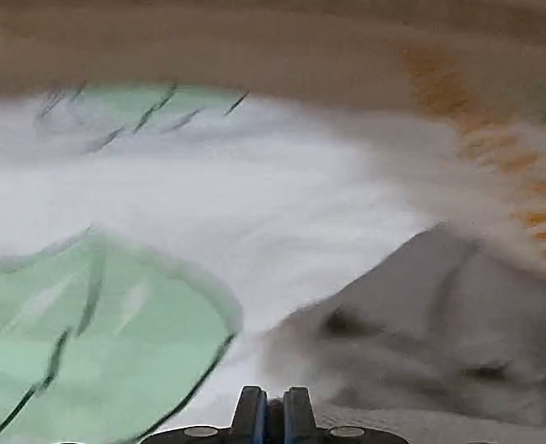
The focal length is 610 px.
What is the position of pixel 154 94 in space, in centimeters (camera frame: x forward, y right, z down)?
(75.0, -14.8, -16.2)

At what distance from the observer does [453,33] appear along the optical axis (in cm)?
103.1

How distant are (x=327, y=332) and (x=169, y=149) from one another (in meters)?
0.346

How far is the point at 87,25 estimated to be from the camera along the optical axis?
968 mm

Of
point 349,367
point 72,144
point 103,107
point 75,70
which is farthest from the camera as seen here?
point 75,70

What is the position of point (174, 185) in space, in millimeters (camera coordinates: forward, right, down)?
(538, -87, -33)

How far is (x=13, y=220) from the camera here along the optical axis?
47.8 cm

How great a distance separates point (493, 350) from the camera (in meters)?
0.325

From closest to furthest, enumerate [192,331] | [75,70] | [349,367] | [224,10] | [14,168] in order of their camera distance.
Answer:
[349,367] < [192,331] < [14,168] < [75,70] < [224,10]

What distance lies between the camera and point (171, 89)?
0.770 meters

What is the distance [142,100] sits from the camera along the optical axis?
0.728m

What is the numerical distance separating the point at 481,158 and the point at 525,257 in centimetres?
20.4

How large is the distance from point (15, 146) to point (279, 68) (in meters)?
0.405

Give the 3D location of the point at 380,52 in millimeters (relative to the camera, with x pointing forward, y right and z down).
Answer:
(960, 174, -277)

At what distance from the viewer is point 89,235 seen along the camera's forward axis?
18.89 inches

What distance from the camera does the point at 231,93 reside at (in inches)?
29.98

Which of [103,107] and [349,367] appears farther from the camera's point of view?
[103,107]

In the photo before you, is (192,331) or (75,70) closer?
(192,331)

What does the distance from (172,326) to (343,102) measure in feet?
1.599

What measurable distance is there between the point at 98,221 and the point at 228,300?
5.98 inches

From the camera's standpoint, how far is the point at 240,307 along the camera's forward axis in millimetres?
404

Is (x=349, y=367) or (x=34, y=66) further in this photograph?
(x=34, y=66)

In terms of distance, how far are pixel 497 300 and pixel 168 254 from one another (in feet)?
0.804
